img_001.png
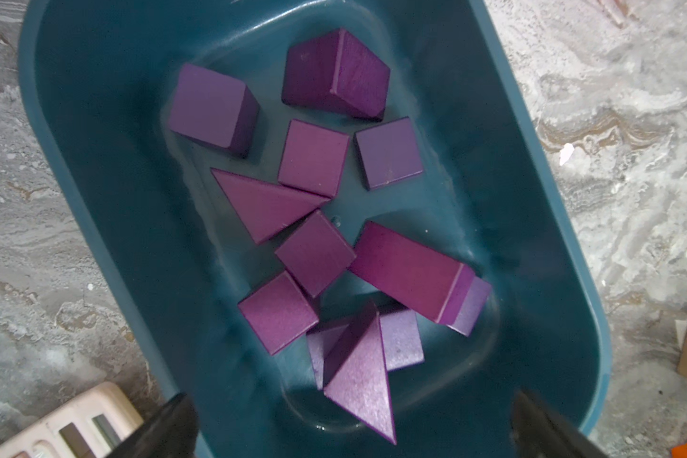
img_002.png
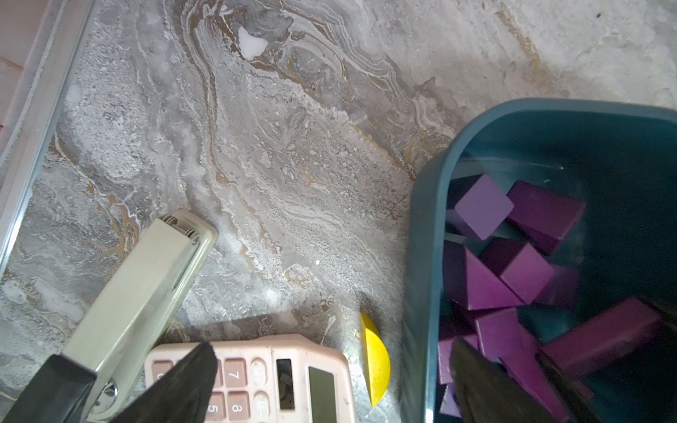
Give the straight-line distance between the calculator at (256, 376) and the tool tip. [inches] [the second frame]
3.5 inches.

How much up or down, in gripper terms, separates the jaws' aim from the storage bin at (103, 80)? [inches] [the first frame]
3.1 inches up.

